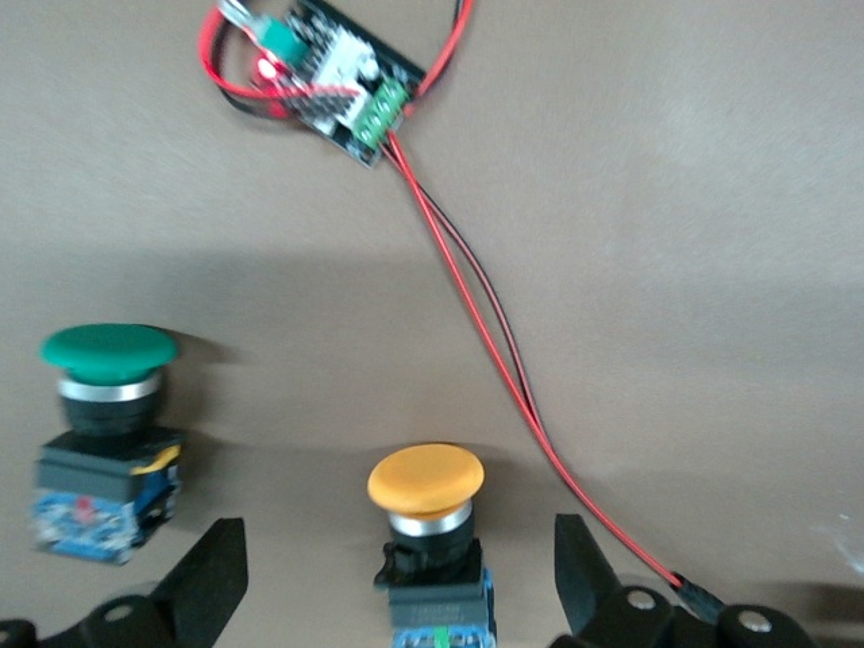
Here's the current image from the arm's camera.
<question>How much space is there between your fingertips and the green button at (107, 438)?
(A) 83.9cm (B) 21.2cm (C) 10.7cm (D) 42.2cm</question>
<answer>C</answer>
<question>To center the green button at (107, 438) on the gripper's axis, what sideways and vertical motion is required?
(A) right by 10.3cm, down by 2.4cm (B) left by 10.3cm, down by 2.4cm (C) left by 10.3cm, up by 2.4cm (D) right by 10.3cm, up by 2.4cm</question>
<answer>C</answer>
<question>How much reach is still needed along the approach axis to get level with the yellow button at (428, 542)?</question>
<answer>0.7cm</answer>
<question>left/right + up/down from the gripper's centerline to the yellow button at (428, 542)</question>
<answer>right by 0.8cm, down by 0.8cm</answer>
